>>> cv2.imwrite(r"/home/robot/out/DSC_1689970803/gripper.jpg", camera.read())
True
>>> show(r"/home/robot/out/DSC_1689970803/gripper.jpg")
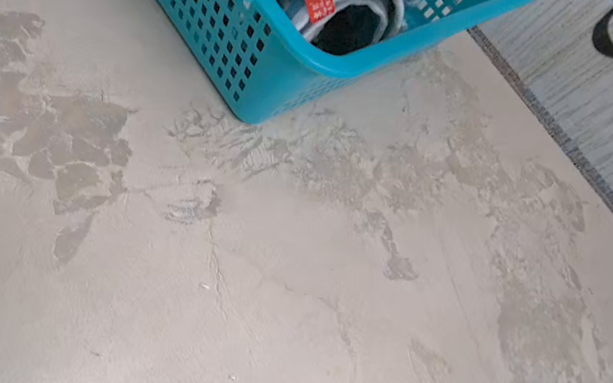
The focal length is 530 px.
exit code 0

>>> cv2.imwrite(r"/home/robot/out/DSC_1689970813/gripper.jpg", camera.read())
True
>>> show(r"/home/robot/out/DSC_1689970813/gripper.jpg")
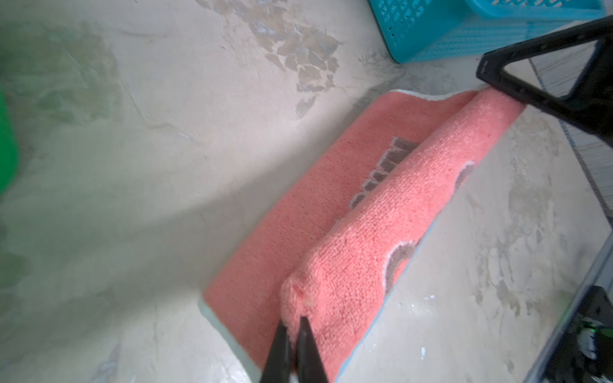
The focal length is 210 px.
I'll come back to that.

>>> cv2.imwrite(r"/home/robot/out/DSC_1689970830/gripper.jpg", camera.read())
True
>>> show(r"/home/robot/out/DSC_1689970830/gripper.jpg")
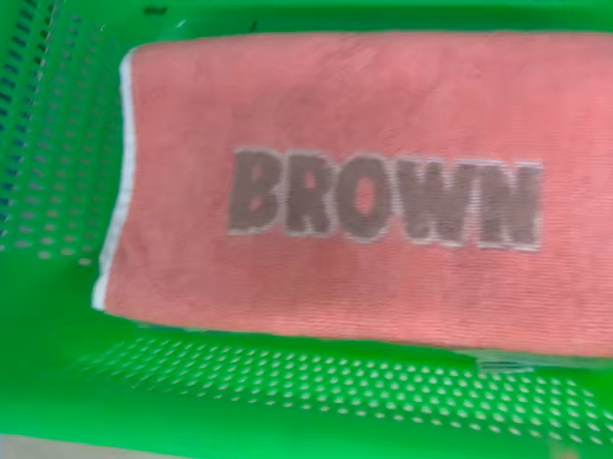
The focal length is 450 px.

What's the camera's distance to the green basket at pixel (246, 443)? ~0.166 m
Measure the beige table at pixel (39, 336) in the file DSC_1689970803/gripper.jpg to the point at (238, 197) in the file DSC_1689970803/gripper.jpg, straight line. ~0.162 m
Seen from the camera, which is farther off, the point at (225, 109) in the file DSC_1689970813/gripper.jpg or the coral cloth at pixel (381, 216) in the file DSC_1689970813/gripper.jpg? The point at (225, 109) in the file DSC_1689970813/gripper.jpg
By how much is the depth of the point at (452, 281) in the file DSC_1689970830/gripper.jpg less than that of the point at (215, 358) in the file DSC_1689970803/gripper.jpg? 0.105 m
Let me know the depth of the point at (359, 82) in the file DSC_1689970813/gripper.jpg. ~0.260 m
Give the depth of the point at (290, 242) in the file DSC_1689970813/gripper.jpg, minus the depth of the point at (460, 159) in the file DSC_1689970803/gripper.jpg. -0.368 m
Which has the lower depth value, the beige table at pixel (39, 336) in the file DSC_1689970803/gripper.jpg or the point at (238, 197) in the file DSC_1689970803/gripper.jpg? The beige table at pixel (39, 336) in the file DSC_1689970803/gripper.jpg
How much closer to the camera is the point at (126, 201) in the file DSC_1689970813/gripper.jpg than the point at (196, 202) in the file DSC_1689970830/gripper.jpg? 0.068 m
